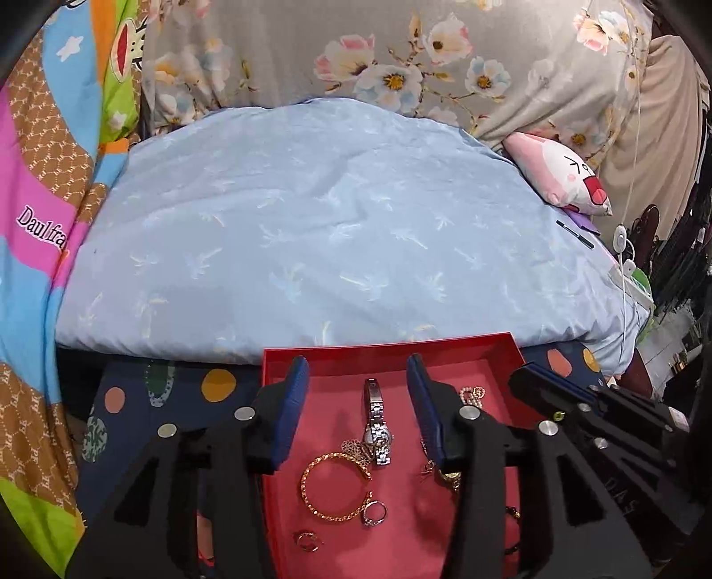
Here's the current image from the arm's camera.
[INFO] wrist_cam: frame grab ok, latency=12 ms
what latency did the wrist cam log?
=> The log shows a latency of 12 ms.
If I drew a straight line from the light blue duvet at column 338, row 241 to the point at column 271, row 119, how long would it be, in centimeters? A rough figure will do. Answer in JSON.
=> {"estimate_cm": 58}
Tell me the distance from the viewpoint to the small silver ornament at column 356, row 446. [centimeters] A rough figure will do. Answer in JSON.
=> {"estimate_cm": 20}
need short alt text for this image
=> Gripper above a red tray of jewelry beside a bed.
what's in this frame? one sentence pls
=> Black gripper jaws are over a red tray holding a watch and some jewelry, with a light blue bed cover and floral fabric behind it.
